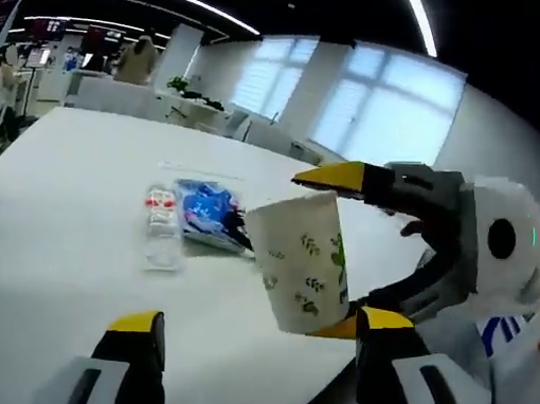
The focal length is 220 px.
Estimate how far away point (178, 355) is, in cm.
17.4
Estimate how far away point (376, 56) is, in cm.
216.6
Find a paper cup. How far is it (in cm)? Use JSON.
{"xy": [294, 233], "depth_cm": 11.9}
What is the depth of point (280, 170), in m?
1.068
